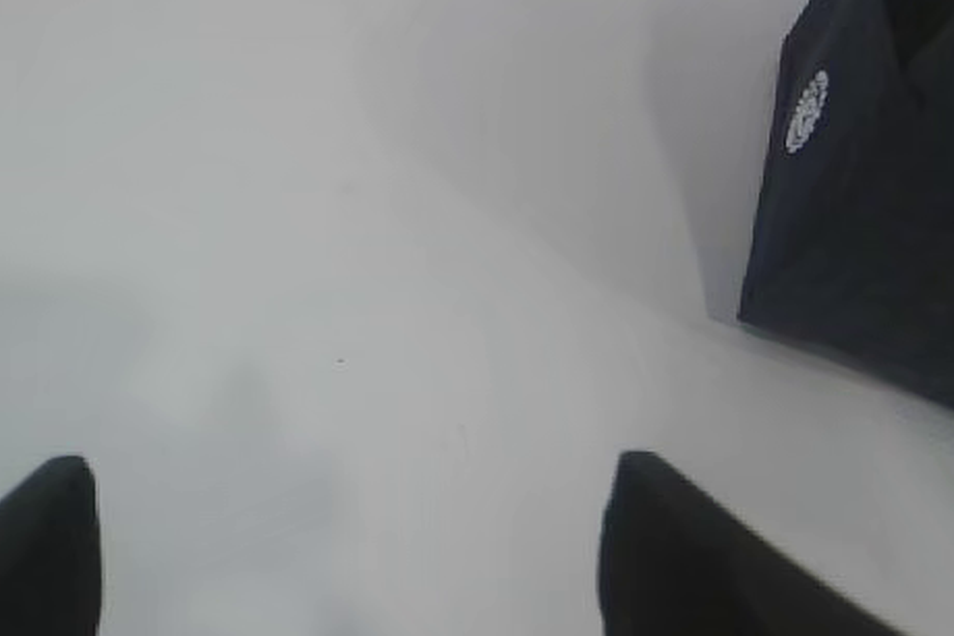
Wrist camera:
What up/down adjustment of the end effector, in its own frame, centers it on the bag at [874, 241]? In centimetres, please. down 5.4
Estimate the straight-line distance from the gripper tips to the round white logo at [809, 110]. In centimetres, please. 36.9
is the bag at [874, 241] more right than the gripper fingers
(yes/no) Yes.
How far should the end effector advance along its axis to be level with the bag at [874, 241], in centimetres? 24.6
